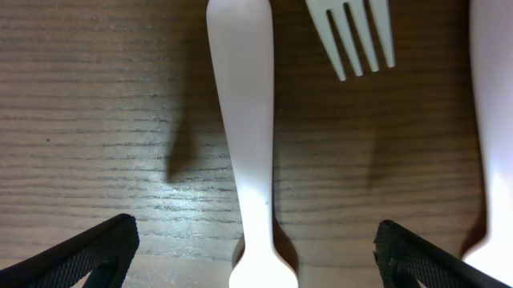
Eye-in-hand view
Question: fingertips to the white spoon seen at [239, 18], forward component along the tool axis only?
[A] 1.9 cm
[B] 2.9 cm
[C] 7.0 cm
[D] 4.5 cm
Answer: B

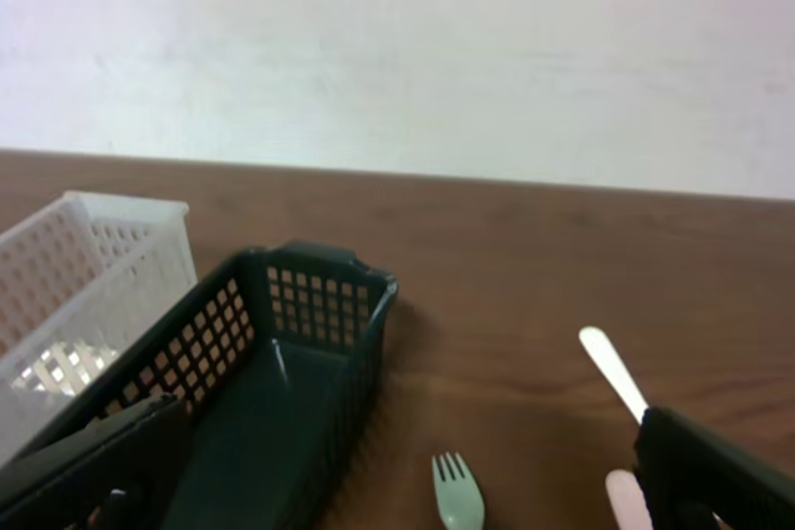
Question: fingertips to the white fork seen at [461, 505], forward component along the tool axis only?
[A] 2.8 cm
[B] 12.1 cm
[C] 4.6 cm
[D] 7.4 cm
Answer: B

